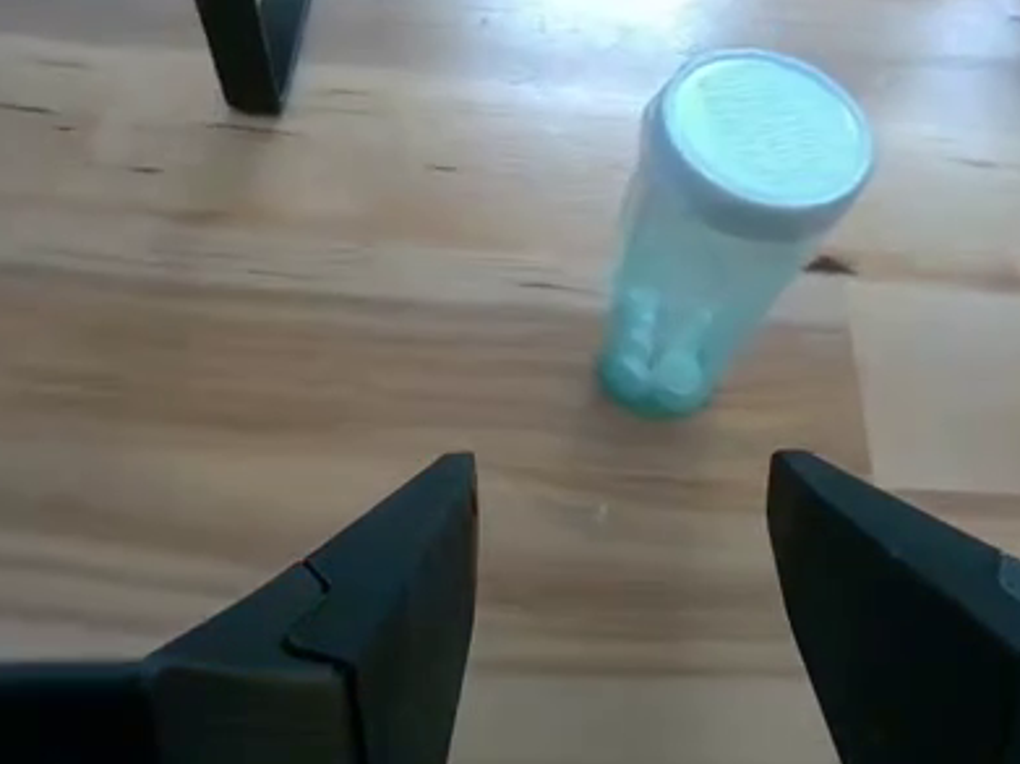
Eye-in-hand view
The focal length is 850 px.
Query: need width of the white cap
Result: 1.0 inches
Query: What's the z-distance of the white cap from the camera?
Result: 4.0 inches
